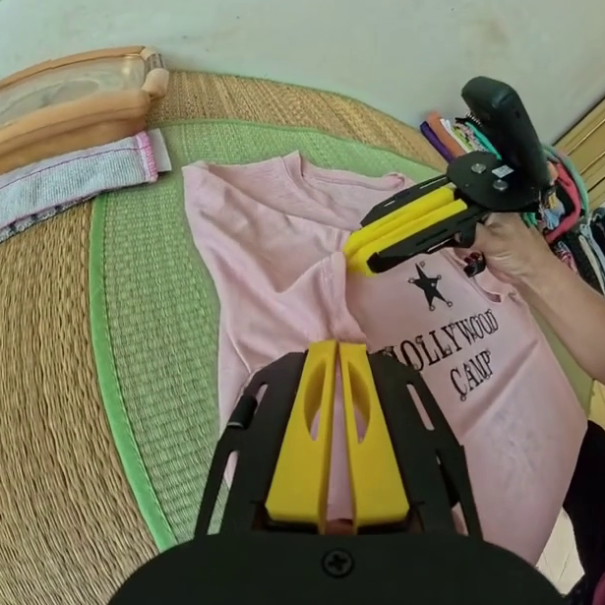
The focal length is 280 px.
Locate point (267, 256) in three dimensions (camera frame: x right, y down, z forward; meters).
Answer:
(-0.042, -0.054, 0.323)

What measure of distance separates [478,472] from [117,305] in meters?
0.464

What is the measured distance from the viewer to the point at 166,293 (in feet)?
0.858

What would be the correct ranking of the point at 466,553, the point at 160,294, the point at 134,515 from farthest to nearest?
the point at 160,294 > the point at 134,515 > the point at 466,553

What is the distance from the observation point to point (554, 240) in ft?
3.962

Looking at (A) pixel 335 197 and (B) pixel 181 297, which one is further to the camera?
(A) pixel 335 197

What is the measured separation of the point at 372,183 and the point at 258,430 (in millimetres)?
567

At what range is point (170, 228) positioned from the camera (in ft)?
1.001

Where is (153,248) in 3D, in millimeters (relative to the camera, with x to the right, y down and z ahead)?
(-164, -64, 283)

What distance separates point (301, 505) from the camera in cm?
5.5

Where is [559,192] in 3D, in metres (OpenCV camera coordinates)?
(1.435, -0.732, 1.102)

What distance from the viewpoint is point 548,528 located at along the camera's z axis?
0.233 meters

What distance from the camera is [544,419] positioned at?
0.366m

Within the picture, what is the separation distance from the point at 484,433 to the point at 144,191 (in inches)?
22.63

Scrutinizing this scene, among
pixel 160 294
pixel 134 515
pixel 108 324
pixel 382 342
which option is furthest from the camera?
pixel 382 342

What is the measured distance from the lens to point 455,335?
1.279ft

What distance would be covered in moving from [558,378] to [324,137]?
2.582ft

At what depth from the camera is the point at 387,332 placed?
0.337m

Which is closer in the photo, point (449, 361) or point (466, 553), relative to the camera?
point (466, 553)

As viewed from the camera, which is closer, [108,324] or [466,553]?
[466,553]

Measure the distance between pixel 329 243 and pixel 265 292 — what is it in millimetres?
134

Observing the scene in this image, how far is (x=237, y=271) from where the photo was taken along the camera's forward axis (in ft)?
0.938

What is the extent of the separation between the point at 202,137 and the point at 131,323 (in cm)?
36.6
